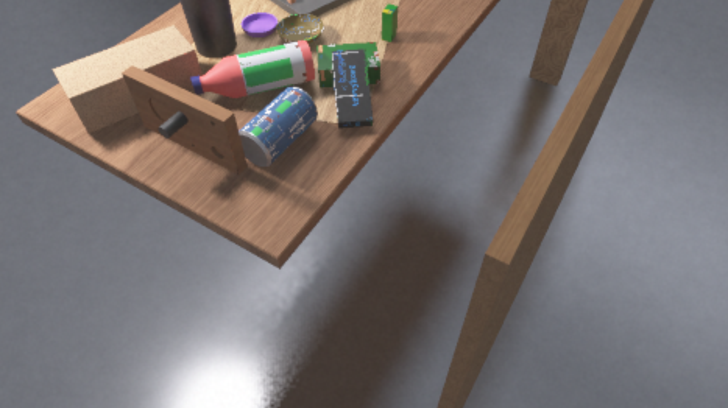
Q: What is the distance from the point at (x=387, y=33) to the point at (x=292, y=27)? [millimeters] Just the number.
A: 184
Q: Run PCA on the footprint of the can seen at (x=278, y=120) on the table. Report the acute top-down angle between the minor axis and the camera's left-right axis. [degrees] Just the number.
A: 33
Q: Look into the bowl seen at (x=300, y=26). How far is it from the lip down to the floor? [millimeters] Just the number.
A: 18
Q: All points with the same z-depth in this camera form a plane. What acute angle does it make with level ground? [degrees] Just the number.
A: 38
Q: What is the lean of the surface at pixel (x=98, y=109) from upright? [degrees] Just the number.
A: 0
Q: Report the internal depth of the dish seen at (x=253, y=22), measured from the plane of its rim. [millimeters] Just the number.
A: 12
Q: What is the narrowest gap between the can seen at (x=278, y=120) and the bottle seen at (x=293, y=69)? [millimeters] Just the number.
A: 43
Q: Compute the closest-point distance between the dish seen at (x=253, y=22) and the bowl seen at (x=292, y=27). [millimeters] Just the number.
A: 10
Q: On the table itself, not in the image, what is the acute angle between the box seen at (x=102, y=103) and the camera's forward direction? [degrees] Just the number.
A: 54
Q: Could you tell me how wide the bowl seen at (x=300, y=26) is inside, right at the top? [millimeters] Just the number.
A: 85
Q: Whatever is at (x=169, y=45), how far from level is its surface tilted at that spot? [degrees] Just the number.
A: 0
